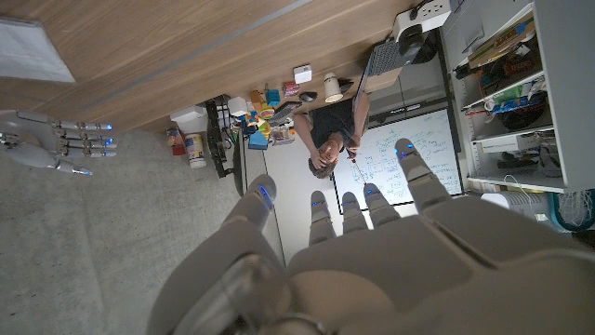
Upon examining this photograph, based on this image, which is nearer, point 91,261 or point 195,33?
point 195,33

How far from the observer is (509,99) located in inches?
60.85

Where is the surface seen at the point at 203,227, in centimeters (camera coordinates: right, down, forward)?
(-69.5, 33.3, 150.1)

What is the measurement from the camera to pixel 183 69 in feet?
2.143

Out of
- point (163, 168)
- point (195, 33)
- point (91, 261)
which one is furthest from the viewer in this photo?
point (163, 168)

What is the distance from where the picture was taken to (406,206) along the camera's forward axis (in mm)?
2187

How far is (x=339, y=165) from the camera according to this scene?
2264 millimetres

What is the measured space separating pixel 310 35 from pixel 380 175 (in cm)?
176.3

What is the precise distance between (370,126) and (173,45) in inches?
76.48

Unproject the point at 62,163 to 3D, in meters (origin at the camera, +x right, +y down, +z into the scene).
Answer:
(-0.530, -0.030, 0.463)

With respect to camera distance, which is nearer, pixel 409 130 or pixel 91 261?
pixel 91 261

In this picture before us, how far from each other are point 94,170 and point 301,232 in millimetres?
2109

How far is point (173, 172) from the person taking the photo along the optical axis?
1.343m

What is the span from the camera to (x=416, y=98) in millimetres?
2104

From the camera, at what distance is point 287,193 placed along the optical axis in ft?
8.909

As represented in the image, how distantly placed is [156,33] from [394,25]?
0.696 metres

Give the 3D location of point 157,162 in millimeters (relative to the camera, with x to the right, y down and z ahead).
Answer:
(-853, -86, 1247)

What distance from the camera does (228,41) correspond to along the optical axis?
578 millimetres

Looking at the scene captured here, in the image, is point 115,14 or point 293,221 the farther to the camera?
point 293,221

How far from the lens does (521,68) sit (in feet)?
5.191

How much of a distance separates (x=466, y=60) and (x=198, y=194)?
7.954 ft

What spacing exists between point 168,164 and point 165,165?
2.2cm

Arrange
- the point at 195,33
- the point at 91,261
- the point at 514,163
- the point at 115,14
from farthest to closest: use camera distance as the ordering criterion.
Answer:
the point at 514,163
the point at 91,261
the point at 195,33
the point at 115,14
